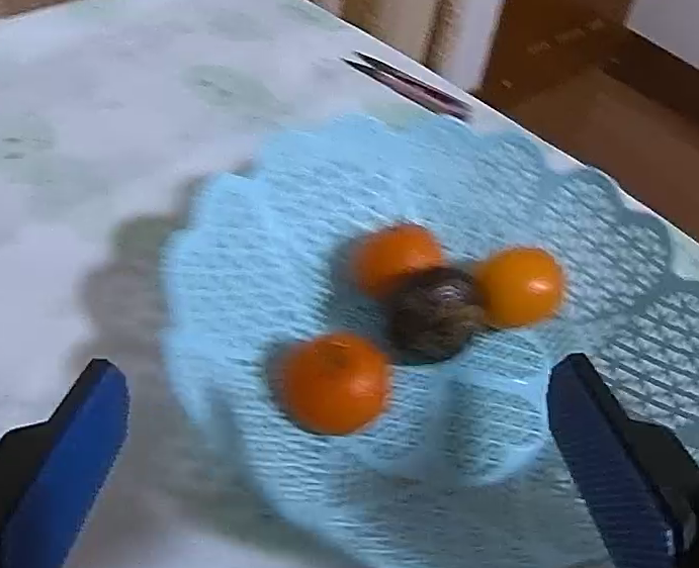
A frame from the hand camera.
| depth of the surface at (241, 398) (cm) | 20 |
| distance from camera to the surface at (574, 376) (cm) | 10 |
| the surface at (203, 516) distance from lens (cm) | 20 |
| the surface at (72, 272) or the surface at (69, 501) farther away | surface at (72, 272) |
